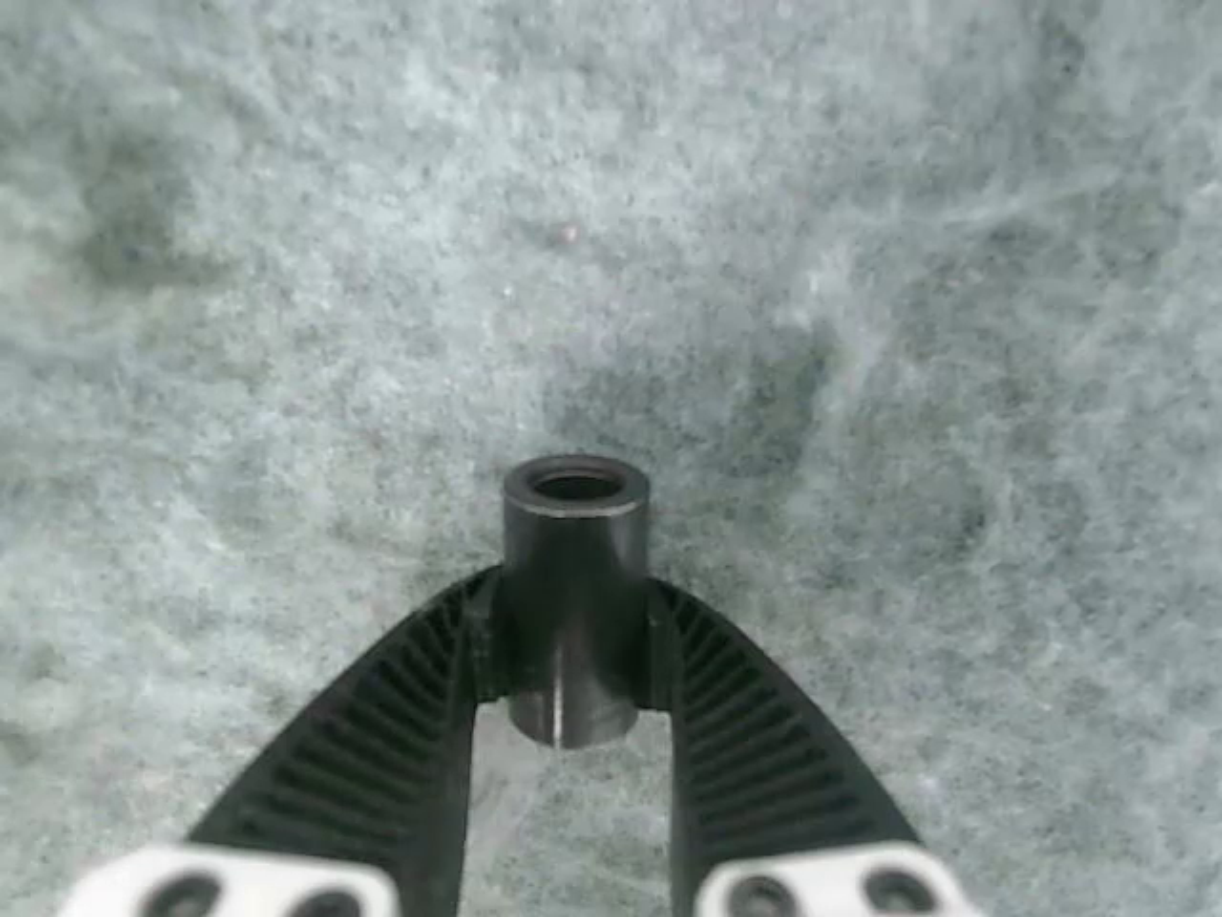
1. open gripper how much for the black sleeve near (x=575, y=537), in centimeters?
2.0 centimeters
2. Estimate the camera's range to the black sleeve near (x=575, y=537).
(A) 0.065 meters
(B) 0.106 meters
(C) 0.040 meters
B
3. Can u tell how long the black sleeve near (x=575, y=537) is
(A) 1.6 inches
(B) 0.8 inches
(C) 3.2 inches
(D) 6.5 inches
A
